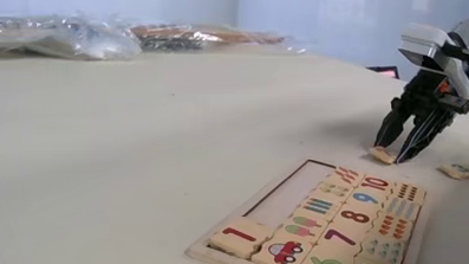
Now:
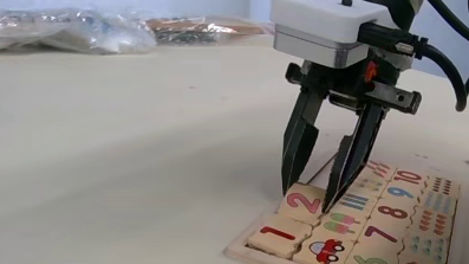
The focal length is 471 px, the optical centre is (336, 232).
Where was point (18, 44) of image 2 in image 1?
[3, 49]
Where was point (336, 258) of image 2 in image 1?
[293, 259]
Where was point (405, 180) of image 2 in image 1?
[372, 186]
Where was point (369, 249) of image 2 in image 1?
[326, 251]
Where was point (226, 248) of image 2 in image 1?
[188, 248]
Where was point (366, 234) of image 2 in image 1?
[326, 237]
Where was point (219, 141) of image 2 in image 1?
[193, 147]
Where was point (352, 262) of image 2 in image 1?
[309, 263]
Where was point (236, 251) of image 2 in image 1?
[198, 251]
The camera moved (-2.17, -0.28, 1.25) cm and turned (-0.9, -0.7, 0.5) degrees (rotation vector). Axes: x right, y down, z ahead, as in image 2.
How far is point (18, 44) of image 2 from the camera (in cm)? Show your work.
In image 1: (3, 49)
Lens distortion: too large to triangulate
Depth by eye ≈ 55.3 cm
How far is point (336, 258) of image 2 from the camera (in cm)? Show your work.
In image 1: (293, 259)
Lens distortion: small
With the camera's turn undone = (293, 259) rotated by (0.9, 0.7, -0.5) degrees = (299, 252)
Parallax in x = 299 - 336 = -37 px
Pixels from centre = 299 - 336 = -37 px
Depth = (focal length · move right - pixels from centre · move ahead) / parallax = (471 · (-2.17) - (-37) · 1.25) / (-37) = (-1022.07 - (-46.25)) / (-37) = -975.82 / (-37) = 26.4 cm
